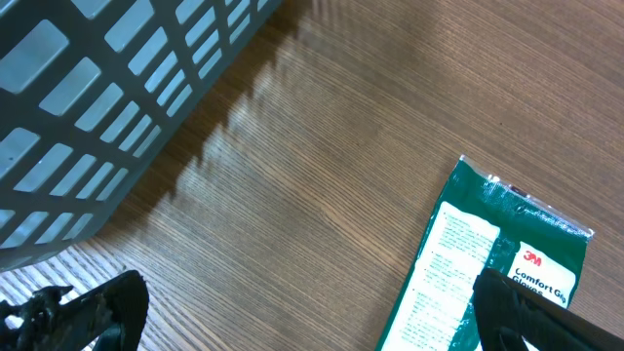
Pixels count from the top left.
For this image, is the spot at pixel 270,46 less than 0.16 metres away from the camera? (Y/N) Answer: N
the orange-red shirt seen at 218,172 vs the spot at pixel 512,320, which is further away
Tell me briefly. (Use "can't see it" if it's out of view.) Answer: can't see it
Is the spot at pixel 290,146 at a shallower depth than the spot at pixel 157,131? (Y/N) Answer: N
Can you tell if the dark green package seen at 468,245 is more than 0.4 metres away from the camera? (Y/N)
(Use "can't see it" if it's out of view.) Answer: N
